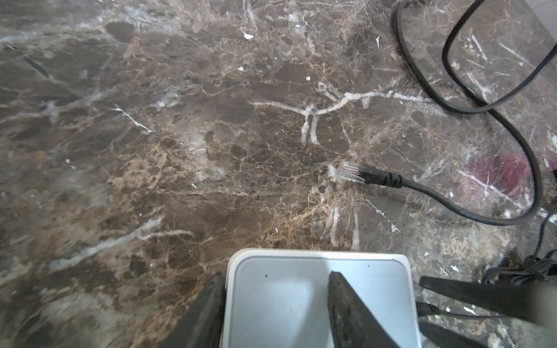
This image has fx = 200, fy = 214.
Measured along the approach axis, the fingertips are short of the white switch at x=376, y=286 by 0.005 metres.
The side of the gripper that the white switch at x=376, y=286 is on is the right.
